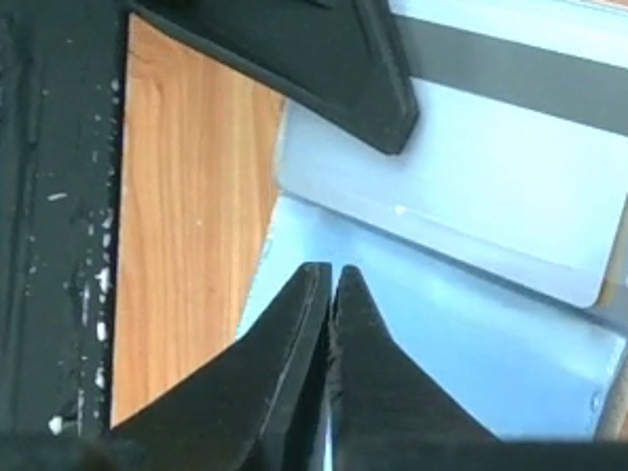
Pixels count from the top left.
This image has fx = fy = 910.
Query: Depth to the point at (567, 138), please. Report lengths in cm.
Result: 17.9 centimetres.
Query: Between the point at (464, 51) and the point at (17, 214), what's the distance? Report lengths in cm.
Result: 29.5 centimetres.
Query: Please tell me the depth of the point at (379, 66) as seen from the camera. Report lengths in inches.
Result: 7.8 inches.
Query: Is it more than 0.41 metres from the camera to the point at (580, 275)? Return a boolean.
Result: False
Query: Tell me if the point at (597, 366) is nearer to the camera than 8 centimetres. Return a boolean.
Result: False
